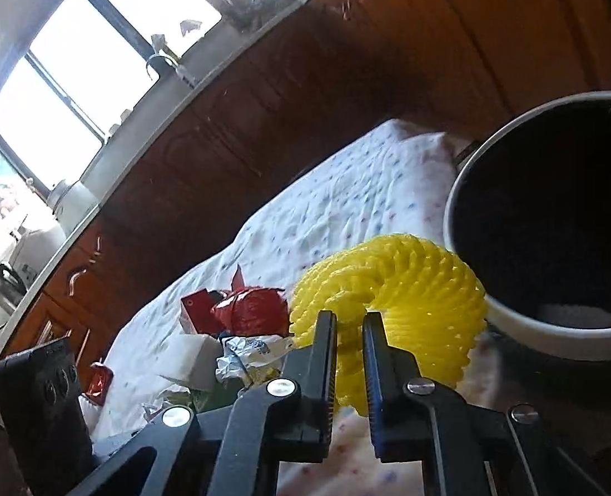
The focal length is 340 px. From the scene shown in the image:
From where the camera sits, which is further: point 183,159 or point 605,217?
point 183,159

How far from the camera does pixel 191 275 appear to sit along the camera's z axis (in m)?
0.622

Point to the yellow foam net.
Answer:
(394, 289)

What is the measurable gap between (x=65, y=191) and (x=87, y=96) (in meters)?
0.806

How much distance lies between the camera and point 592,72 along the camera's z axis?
34.2 centimetres

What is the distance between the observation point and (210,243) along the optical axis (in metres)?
1.782

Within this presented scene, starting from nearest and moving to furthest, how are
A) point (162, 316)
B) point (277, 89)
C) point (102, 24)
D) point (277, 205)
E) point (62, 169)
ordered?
1. point (162, 316)
2. point (277, 205)
3. point (277, 89)
4. point (102, 24)
5. point (62, 169)

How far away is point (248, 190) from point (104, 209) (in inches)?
31.58

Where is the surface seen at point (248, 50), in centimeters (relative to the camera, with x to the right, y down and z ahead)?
(-28.5, -89.3, 136.9)

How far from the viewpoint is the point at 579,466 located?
4.0 cm

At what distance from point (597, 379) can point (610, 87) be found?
1.613ft

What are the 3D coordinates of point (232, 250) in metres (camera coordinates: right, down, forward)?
(-0.114, 0.005, 0.531)

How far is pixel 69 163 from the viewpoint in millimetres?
2077

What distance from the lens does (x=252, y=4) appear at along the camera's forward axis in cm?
153.2

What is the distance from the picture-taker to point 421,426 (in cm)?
6.6

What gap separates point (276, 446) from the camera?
0.066 metres

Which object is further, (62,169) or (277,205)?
(62,169)

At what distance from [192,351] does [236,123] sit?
1426 millimetres
